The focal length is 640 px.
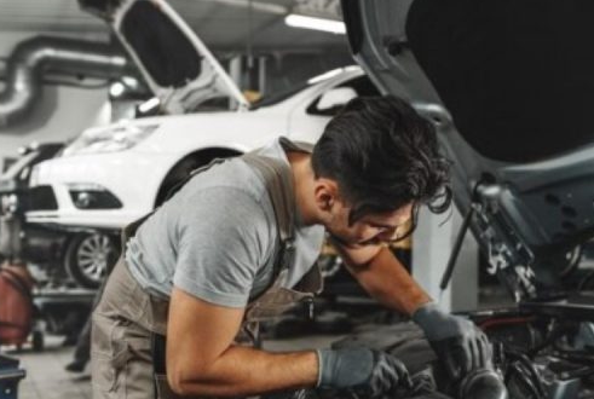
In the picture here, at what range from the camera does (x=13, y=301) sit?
17.0 ft

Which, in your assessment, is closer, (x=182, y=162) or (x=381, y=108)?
(x=381, y=108)

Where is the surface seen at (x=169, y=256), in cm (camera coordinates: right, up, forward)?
(-25, -11, 125)

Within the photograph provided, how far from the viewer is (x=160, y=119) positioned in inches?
158

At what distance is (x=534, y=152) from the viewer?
169 centimetres

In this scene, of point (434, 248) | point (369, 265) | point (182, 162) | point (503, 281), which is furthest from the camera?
point (434, 248)

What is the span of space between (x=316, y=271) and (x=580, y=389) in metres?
0.69

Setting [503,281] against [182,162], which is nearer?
[503,281]

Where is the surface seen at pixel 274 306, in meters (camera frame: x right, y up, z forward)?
(-0.05, -0.23, 1.37)

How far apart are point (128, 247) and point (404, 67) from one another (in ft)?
2.75

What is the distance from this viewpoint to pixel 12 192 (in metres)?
5.83

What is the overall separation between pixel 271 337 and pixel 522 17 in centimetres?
463

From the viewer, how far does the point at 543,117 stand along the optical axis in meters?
1.61

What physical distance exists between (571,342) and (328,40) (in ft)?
32.3

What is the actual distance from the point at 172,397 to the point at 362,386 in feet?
1.22

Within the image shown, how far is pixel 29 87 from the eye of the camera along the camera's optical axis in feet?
33.8

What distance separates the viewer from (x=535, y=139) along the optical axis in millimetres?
1671

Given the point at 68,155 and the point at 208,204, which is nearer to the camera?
the point at 208,204

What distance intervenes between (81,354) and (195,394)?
3.90 m

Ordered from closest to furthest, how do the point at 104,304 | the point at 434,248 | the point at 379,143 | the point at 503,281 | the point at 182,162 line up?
the point at 379,143
the point at 104,304
the point at 503,281
the point at 182,162
the point at 434,248

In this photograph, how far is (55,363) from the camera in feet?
16.7

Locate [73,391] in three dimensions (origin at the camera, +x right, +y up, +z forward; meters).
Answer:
(-1.50, -1.28, 4.23)

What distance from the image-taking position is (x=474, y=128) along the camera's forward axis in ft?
5.78
